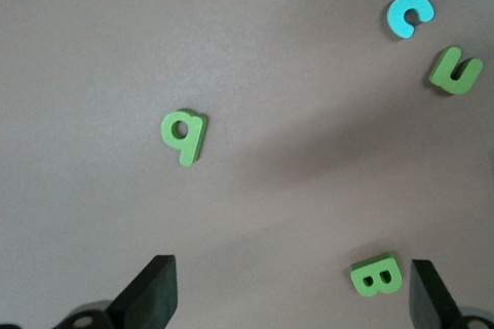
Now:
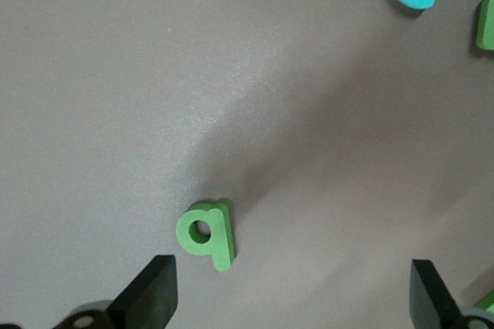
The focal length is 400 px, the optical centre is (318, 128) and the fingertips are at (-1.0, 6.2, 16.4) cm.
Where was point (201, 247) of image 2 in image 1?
[176, 142]
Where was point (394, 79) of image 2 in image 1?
[364, 79]
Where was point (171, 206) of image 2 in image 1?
[164, 103]
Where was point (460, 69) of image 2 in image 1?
[411, 90]
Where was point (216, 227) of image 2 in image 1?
[193, 131]
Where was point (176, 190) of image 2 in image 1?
[173, 93]
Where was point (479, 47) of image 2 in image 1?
[429, 80]
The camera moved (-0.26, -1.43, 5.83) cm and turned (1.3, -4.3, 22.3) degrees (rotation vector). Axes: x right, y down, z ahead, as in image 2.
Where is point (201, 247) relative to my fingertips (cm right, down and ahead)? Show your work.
In image 1: (176, 142)
Lens distortion: small
Corrected for the turn = (176, 142) rotated by (-1.3, 4.3, -22.3) degrees = (225, 197)
Parallax in y = 197 − 247 = -50 px
Pixels from centre = 197 − 128 = 69 px
Depth = (focal length × move down − pixels from centre × move ahead) / parallax = (400 × (-1.43) − 69 × 5.83) / (-50) = (-572 − 402.27) / (-50) = -974.27 / (-50) = 19.5 cm
Right of the camera = (x − centre x) × depth / focal length = (201 − 318) × 19.5 / 400 = -5.7 cm
Down from the camera = (y − centre y) × depth / focal length = (247 − 128) × 19.5 / 400 = 5.8 cm
Offset = (right, down, depth) − fingertips = (-5.7, 5.8, 19.5) − (-1.0, 6.2, 16.4) = (-4.7, -0.4, 3.1) cm
If I closed now, would that point be between the fingertips? no
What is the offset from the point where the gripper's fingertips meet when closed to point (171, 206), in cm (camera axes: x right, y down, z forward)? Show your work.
In image 1: (164, 103)
Lens distortion: small
Corrected for the turn = (164, 103) rotated by (-1.3, 4.3, -22.3) degrees = (200, 165)
Parallax in y = 165 − 206 = -41 px
Pixels from centre = 165 − 128 = 37 px
Depth = (focal length × move down − pixels from centre × move ahead) / parallax = (400 × (-1.43) − 37 × 5.83) / (-41) = (-572 − 215.71) / (-41) = -787.71 / (-41) = 19.2 cm
Right of the camera = (x − centre x) × depth / focal length = (171 − 318) × 19.2 / 400 = -7.1 cm
Down from the camera = (y − centre y) × depth / focal length = (206 − 128) × 19.2 / 400 = 3.7 cm
Offset = (right, down, depth) − fingertips = (-7.1, 3.7, 19.2) − (-1.0, 6.2, 16.4) = (-6.1, -2.5, 2.8) cm
If I closed now, would that point be between the fingertips? no
